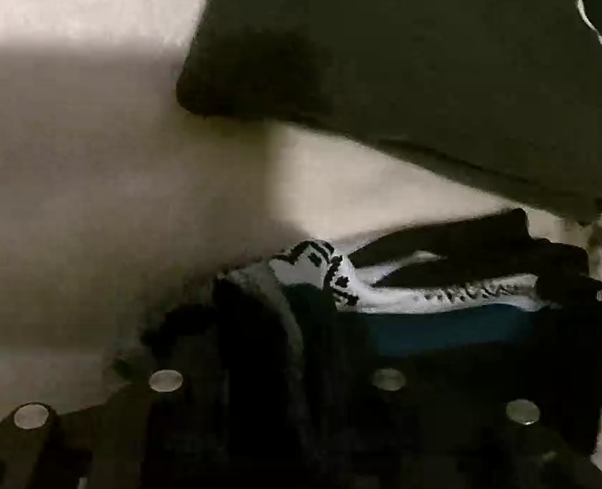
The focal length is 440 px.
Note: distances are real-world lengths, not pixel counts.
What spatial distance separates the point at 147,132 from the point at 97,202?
0.085 feet

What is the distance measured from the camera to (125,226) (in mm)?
118

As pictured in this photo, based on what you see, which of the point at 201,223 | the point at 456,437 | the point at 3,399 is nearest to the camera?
the point at 456,437

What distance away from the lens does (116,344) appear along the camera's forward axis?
0.11 meters

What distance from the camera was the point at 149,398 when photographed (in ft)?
0.26

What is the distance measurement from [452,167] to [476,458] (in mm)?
130

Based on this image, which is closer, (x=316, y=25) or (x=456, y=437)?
(x=456, y=437)

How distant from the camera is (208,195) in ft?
0.43

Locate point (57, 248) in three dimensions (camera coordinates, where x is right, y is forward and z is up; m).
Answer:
(-0.065, 0.107, -0.003)

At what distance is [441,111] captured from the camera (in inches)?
6.77

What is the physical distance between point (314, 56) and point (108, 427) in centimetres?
12.9

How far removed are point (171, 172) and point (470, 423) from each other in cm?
10.2

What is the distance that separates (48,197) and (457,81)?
0.17 meters

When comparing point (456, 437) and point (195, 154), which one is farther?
point (195, 154)

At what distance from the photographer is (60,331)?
0.345 feet

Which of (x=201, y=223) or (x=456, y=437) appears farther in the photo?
(x=201, y=223)

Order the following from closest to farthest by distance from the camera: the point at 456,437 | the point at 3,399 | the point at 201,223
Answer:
the point at 456,437
the point at 3,399
the point at 201,223

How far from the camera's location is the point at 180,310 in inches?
4.87

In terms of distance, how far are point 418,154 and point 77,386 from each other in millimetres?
142

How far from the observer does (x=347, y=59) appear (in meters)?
0.15

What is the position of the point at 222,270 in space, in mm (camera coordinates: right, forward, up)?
(-23, 131, -8)

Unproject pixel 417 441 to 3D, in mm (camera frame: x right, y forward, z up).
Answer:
(20, 68, -34)

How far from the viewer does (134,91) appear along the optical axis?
121 mm
